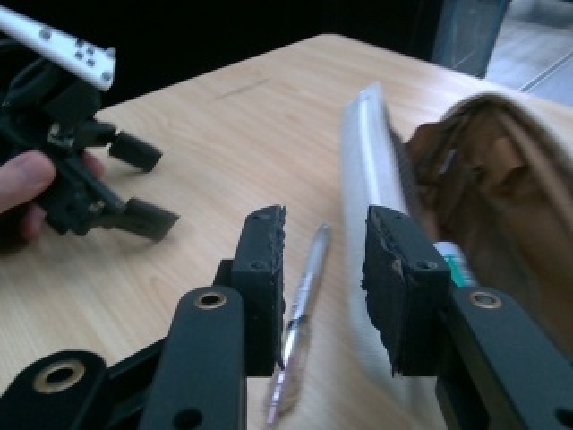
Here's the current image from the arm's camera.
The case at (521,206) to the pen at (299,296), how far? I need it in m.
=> 0.136 m
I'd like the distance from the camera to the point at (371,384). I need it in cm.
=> 21.0 cm
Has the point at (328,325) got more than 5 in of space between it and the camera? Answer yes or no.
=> yes
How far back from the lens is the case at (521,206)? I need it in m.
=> 0.198 m
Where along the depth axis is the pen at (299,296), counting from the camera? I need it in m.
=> 0.249 m
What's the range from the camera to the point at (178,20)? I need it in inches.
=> 42.7 in
